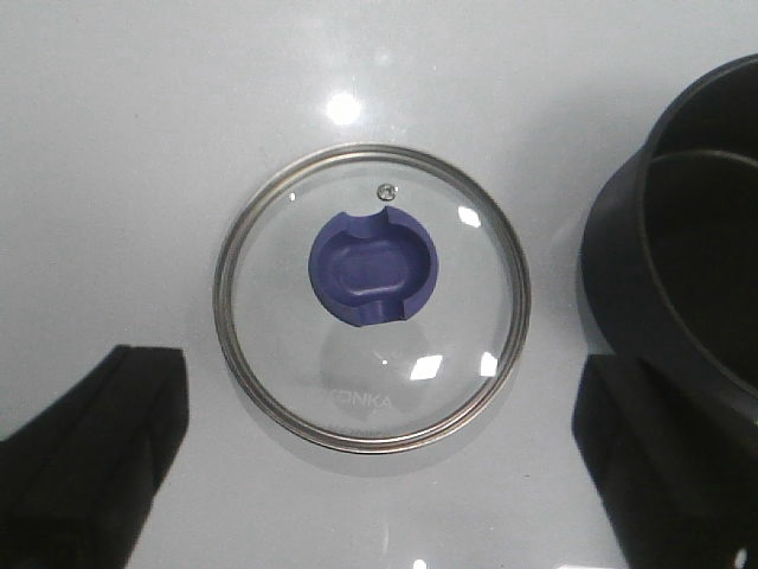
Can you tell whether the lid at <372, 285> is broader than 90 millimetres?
yes
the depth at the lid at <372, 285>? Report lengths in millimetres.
278 millimetres
